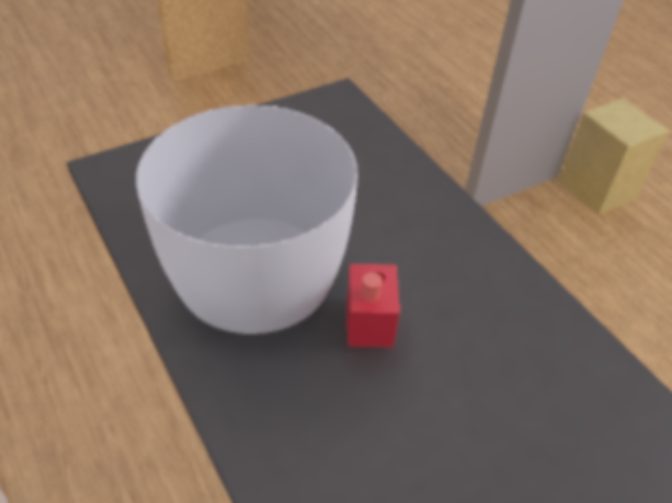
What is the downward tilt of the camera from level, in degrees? approx. 46 degrees
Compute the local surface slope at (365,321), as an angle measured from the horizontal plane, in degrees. approx. 89 degrees
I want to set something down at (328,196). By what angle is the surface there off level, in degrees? approx. 82 degrees
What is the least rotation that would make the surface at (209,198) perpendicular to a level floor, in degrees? approx. 11 degrees
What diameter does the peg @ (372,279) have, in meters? approx. 0.02 m
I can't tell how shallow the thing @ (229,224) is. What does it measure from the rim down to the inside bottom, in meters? approx. 0.17 m
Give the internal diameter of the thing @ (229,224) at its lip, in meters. approx. 0.24 m
